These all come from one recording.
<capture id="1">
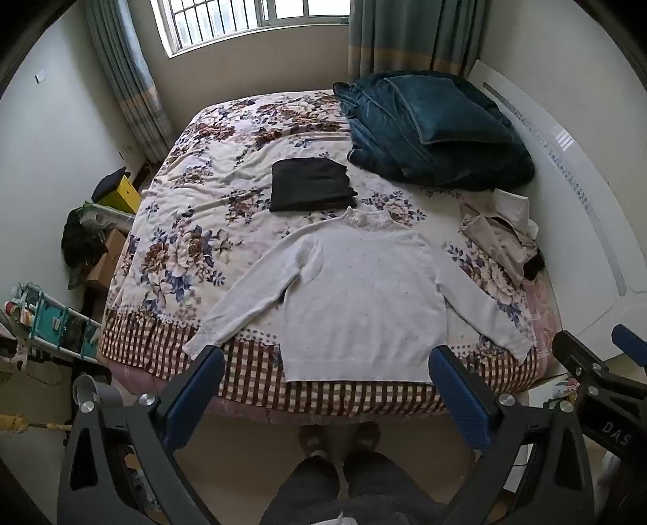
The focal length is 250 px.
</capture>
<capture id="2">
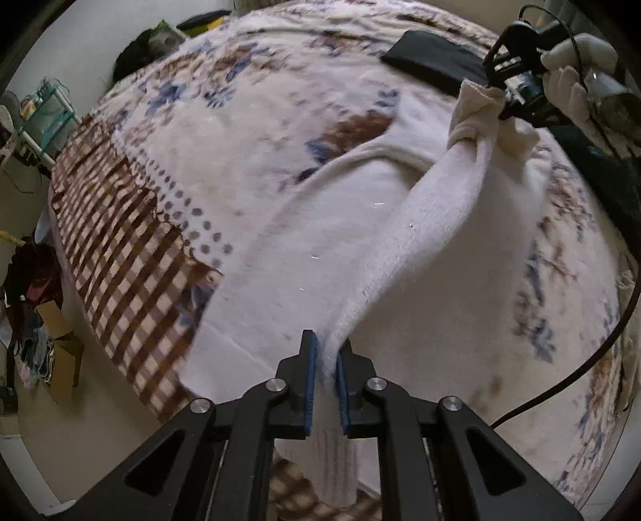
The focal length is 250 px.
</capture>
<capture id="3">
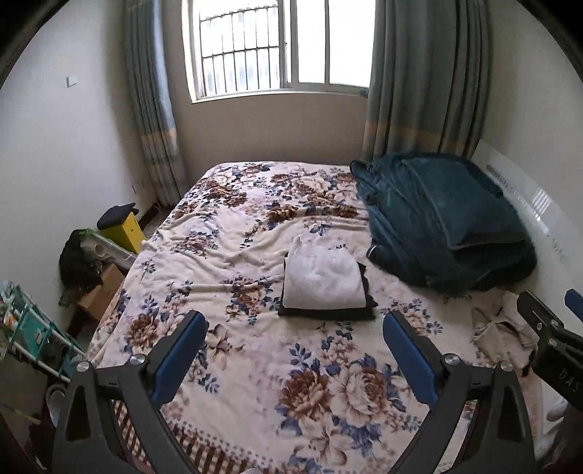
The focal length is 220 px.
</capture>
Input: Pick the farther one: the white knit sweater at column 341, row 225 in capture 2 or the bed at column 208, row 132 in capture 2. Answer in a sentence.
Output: The farther one is the bed.
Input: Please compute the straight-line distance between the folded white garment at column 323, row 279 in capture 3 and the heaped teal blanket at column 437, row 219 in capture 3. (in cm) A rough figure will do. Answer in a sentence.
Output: It comes to 49 centimeters.
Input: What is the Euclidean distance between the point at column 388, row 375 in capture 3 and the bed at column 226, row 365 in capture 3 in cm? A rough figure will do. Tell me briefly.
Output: About 45 centimeters apart.
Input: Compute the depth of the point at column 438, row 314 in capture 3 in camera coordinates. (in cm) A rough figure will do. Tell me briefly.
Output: Maybe 62 centimeters.
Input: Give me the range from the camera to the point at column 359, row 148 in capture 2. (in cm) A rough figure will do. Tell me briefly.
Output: Approximately 24 centimeters.
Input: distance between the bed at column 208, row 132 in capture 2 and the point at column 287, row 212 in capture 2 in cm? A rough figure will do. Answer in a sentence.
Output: I get 19 centimeters.
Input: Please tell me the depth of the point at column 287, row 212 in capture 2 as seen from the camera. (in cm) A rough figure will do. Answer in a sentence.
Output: The depth is 22 centimeters.
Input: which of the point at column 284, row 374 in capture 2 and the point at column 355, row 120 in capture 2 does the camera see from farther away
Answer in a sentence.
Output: The point at column 355, row 120 in capture 2 is further.
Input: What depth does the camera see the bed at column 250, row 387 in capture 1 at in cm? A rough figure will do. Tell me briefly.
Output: About 56 centimeters from the camera.
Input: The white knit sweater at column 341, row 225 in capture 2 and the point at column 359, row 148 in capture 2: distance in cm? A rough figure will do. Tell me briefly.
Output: 10 centimeters or so.
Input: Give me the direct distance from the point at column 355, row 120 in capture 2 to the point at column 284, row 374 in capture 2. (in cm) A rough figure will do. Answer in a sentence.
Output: It's about 31 centimeters.
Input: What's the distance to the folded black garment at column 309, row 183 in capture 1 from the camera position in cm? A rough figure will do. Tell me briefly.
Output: About 86 centimeters from the camera.
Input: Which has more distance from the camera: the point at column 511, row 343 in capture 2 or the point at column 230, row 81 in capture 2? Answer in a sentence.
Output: It's the point at column 230, row 81 in capture 2.
